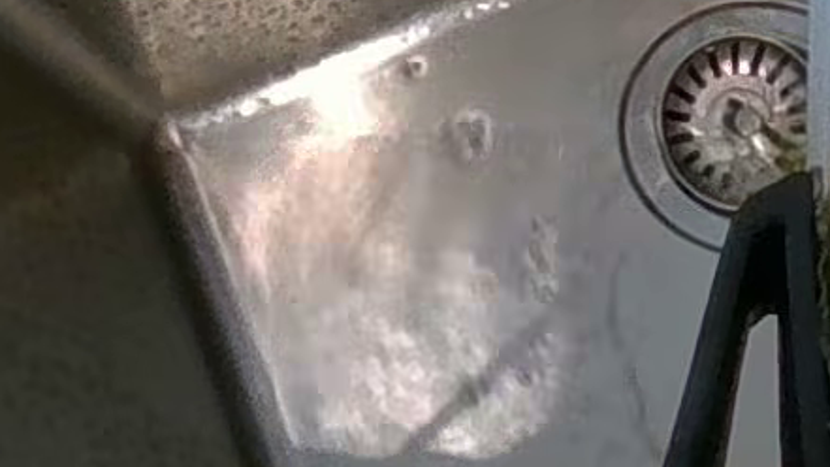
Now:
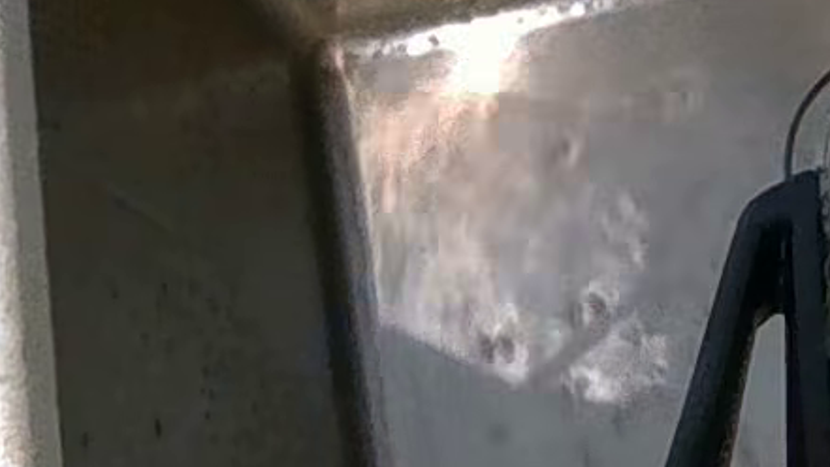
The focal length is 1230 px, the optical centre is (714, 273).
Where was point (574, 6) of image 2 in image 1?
[392, 40]
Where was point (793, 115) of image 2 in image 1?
[620, 100]
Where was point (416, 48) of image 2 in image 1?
[248, 110]
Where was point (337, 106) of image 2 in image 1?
[183, 181]
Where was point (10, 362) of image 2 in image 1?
out of view
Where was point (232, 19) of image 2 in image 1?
[57, 115]
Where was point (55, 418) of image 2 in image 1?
out of view
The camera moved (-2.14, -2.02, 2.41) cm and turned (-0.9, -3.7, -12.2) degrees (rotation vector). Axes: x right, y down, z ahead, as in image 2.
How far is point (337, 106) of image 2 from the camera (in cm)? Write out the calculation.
Same point in image 1: (183, 181)
Lens distortion: small
With the camera's turn undone = (183, 181) rotated by (0.9, 3.7, 12.2) degrees = (306, 65)
Disparity in y = 65 - 106 = -41 px
Pixels from centre = 65 - 273 = -208 px
Depth = (focal length * move down - pixels from centre * move ahead) / disparity = (1230 * (-2.02) - (-208) * 2.41) / (-41) = (-2484.6 - (-501.28)) / (-41) = -1983.32 / (-41) = 48.4 cm
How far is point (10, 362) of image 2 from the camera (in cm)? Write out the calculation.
Same point in image 1: out of view, so can't triangulate
Depth by eye: about 25.7 cm
